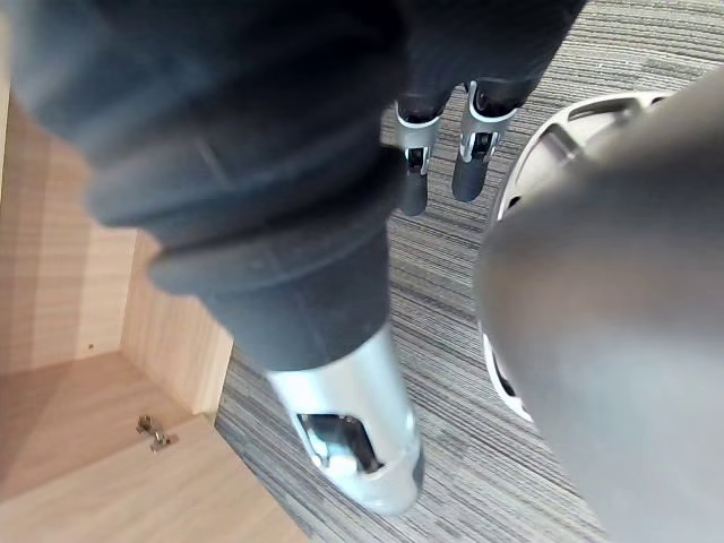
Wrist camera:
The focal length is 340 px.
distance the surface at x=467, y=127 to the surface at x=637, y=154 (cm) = 7
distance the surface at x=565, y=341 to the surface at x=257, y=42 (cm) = 7
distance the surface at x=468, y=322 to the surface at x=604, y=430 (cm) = 55
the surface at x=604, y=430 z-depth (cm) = 6
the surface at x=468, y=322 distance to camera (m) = 0.59
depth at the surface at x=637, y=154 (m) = 0.08
